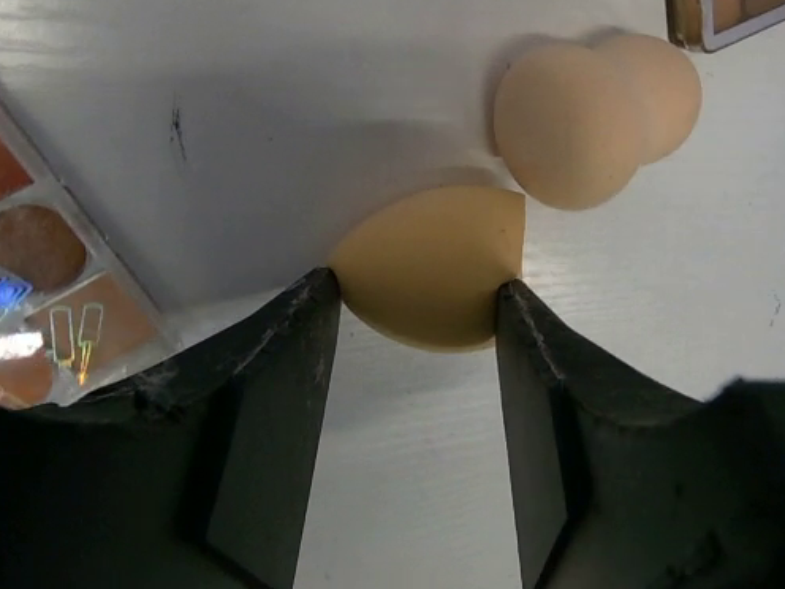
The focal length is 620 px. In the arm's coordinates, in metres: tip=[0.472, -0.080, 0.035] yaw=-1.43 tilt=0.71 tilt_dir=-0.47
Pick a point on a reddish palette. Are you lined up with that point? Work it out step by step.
Reddish palette: at (11, 246)
Going straight down, the gripper lands at: (413, 289)
Gap right in the image ≈ -0.081 m
Gap up in the image ≈ 0.020 m
Image right, in the arm's axes = (cos(yaw), sin(yaw)) = (cos(-1.43), sin(-1.43)) = (0.140, -0.990)
Image up, in the arm's axes = (-sin(yaw), cos(yaw)) = (0.990, 0.140)
Move = gap right × image right + gap up × image up = -0.081 × (0.140, -0.990) + 0.020 × (0.990, 0.140) = (0.008, 0.083) m
Target = tip + move = (0.472, -0.080) + (0.008, 0.083) = (0.480, 0.003) m
Length of the move = √(0.008² + 0.083²) = 0.083 m
Lined up (within 0.02 m)? 0.083 ≥ 0.02, so no
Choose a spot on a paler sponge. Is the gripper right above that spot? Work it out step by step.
Paler sponge: at (589, 119)
Going straight down, the gripper lands at: (413, 289)
Gap right in the image ≈ 0.033 m
Gap up in the image ≈ 0.041 m
Image right, in the arm's axes = (cos(yaw), sin(yaw)) = (cos(-1.43), sin(-1.43)) = (0.140, -0.990)
Image up, in the arm's axes = (-sin(yaw), cos(yaw)) = (0.990, 0.140)
Move = gap right × image right + gap up × image up = 0.033 × (0.140, -0.990) + 0.041 × (0.990, 0.140) = (0.045, -0.027) m
Target = tip + move = (0.472, -0.080) + (0.045, -0.027) = (0.517, -0.107) m
Length of the move = √(0.045² + (-0.027)²) = 0.052 m
Lined up (within 0.02 m)? 0.052 ≥ 0.02, so no
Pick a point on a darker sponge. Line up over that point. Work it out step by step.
Darker sponge: at (431, 254)
Going straight down, the gripper lands at: (413, 289)
Gap right in the image ≈ 0.002 m
Gap up in the image ≈ 0.011 m
Image right, in the arm's axes = (cos(yaw), sin(yaw)) = (cos(-1.43), sin(-1.43)) = (0.140, -0.990)
Image up, in the arm's axes = (-sin(yaw), cos(yaw)) = (0.990, 0.140)
Move = gap right × image right + gap up × image up = 0.002 × (0.140, -0.990) + 0.011 × (0.990, 0.140) = (0.011, 0.000) m
Target = tip + move = (0.472, -0.080) + (0.011, 0.000) = (0.483, -0.080) m
Length of the move = √(0.011² + 0.000²) = 0.011 m
Lined up before moving (within 0.02 m)? 0.011 < 0.02, so yes
